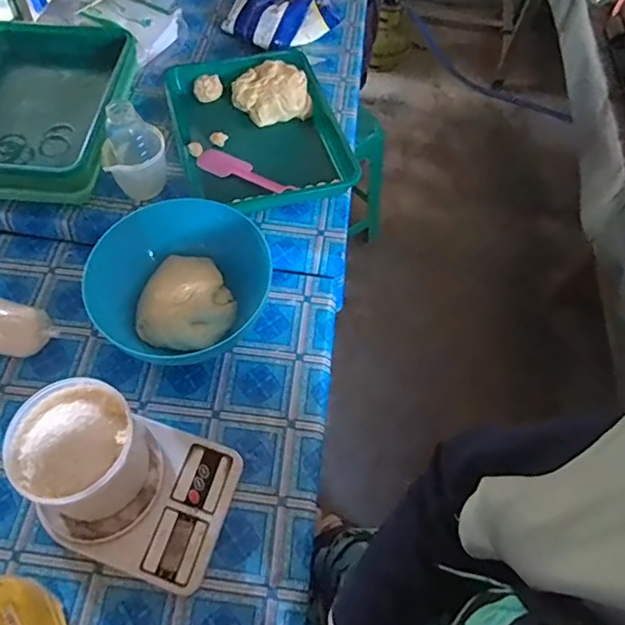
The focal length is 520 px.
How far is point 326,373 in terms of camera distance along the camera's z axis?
28.57 inches

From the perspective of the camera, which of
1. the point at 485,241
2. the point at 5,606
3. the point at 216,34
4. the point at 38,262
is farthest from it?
the point at 485,241

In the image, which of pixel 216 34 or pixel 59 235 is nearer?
pixel 59 235

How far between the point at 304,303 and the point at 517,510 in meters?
0.54

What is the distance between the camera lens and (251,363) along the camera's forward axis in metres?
0.72

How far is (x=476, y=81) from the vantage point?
2059mm

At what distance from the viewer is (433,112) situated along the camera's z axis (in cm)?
202.2

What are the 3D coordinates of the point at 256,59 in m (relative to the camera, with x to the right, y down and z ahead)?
(-0.102, -0.460, 0.909)

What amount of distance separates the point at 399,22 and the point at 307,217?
1.52 meters

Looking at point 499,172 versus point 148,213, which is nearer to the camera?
point 148,213

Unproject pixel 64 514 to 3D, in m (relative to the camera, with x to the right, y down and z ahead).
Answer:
(-0.274, 0.221, 0.576)

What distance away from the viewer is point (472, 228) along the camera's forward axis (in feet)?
5.91

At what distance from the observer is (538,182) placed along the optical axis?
6.038 ft

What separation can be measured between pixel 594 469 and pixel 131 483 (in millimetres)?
506

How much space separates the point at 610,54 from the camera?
4.794 feet

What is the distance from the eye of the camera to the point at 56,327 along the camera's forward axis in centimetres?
70.6

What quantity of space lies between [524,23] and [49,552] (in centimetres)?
221.1

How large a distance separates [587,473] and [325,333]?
0.53 meters

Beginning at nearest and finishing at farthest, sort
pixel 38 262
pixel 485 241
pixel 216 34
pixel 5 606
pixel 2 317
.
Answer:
1. pixel 5 606
2. pixel 2 317
3. pixel 38 262
4. pixel 216 34
5. pixel 485 241

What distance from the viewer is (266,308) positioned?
0.76m

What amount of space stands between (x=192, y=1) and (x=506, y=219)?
1.20 meters

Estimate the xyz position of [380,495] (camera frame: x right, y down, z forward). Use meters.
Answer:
(0.164, 0.452, 1.357)

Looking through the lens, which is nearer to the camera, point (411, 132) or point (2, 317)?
point (2, 317)
